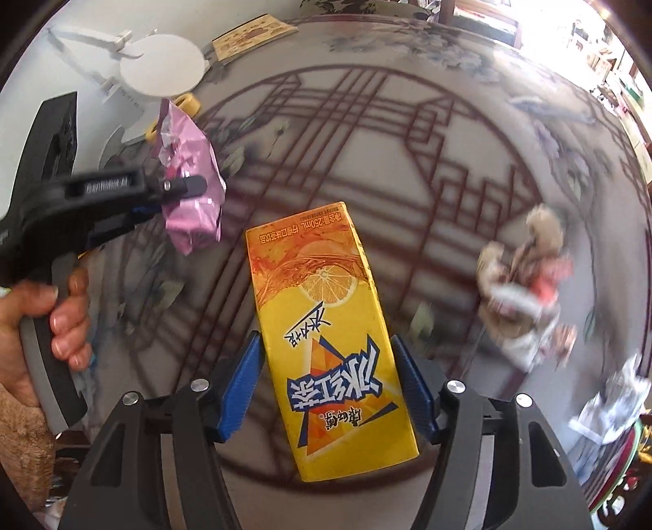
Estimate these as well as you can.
Confirm or deny: the yellow box is wider than 10 cm. Write 1 for yes and 0 for no.
Answer: 0
Compute the depth of the yellow box in camera coordinates.
Answer: ~10.9 cm.
